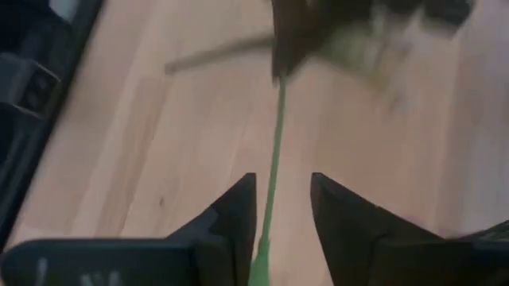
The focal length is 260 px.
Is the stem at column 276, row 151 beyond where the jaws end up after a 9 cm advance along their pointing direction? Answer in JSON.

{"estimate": true}

